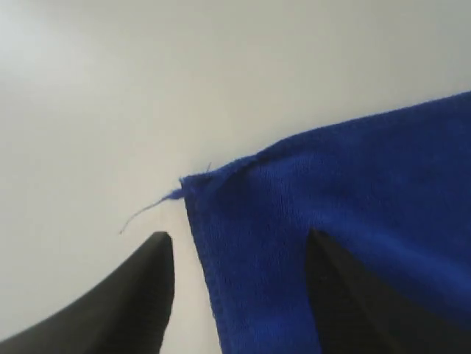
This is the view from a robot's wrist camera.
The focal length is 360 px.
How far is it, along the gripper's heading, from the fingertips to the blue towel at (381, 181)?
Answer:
~71 millimetres.
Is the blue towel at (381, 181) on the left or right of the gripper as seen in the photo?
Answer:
Right.
